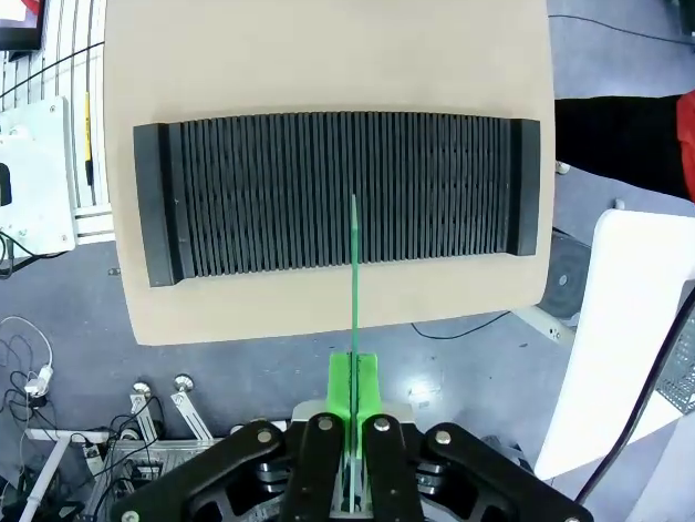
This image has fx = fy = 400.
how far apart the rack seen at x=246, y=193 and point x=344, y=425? Straight line: 35.4 centimetres.
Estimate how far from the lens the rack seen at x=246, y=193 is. The camera is 42.4 centimetres from the rack seen at x=246, y=193.
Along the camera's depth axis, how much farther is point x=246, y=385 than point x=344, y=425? Point x=246, y=385 is farther by 137.6 centimetres.
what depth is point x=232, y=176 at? Depth: 41.6 centimetres.
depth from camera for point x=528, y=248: Roughly 48.8 centimetres from the viewpoint.
